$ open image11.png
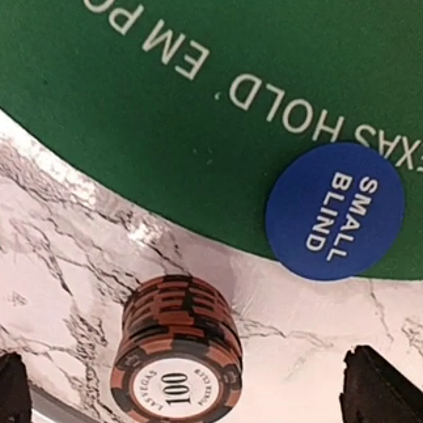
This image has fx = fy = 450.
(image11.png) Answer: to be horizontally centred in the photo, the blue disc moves left.
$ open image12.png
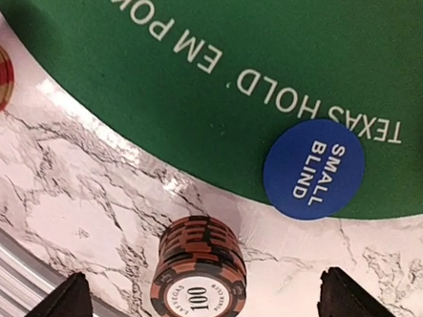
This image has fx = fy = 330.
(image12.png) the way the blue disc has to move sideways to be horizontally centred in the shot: left.
